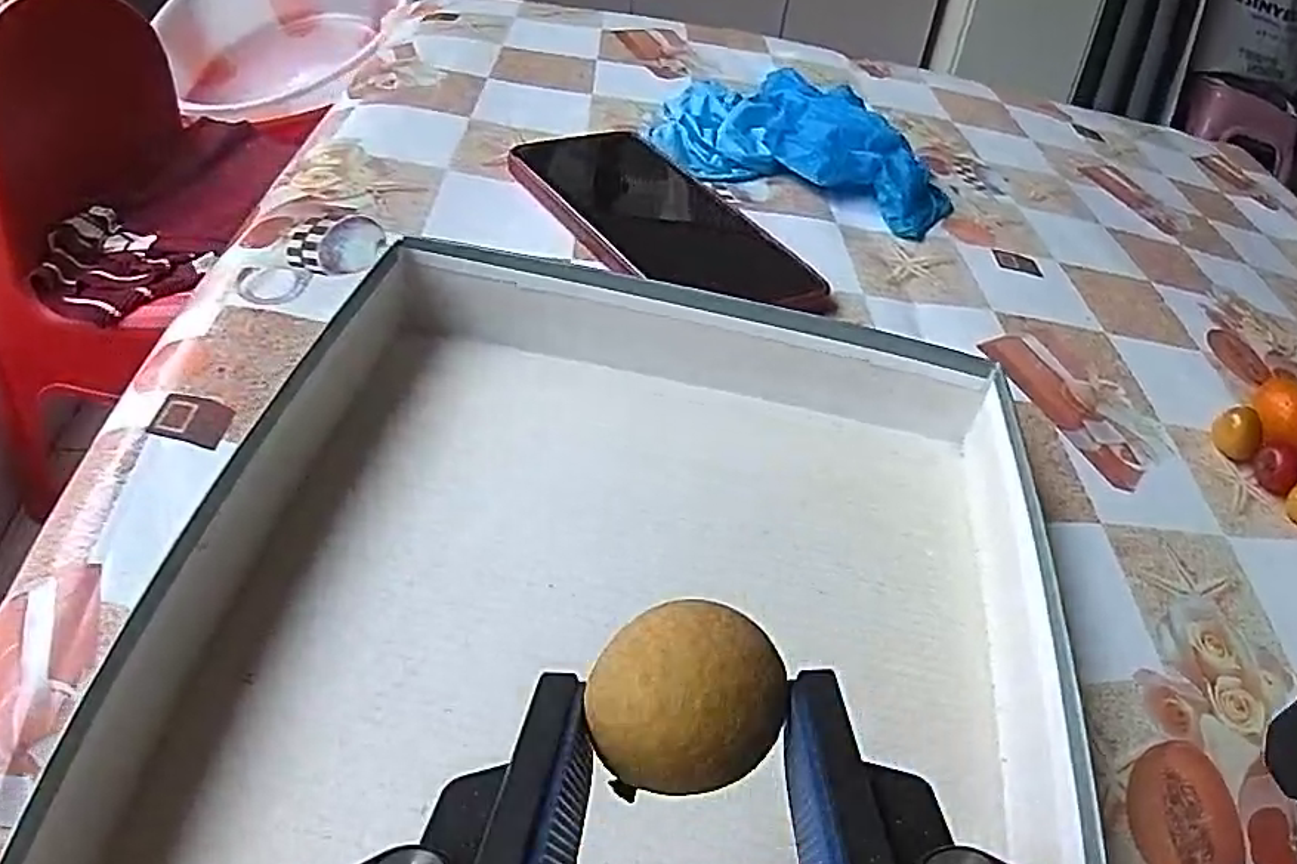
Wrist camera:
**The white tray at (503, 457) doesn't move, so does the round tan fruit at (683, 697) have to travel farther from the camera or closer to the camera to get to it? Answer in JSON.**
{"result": "farther"}

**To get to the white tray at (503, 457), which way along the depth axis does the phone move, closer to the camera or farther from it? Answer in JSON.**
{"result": "closer"}

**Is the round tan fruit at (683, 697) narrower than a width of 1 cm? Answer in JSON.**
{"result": false}

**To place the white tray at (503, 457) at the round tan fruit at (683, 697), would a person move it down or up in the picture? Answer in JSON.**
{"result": "down"}

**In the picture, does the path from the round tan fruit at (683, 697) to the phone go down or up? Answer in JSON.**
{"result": "up"}

